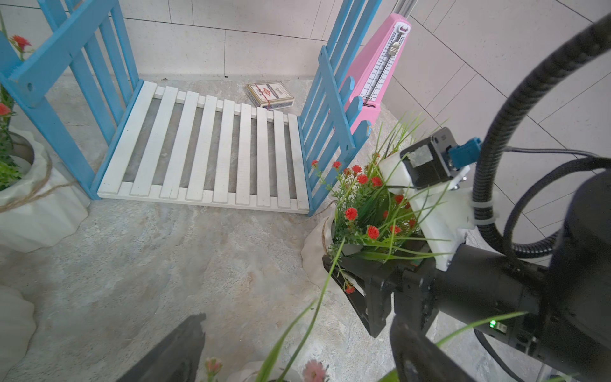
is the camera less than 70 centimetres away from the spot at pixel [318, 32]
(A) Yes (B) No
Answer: A
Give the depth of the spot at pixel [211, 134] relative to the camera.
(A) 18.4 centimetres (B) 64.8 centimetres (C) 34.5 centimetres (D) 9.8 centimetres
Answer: C
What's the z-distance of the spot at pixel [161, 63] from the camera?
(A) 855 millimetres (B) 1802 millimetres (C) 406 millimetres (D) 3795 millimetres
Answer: C
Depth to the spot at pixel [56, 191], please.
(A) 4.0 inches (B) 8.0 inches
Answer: B
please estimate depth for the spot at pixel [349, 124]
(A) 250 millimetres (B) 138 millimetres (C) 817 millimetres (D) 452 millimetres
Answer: A
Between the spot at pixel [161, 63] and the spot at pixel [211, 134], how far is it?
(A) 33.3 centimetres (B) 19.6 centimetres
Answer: B
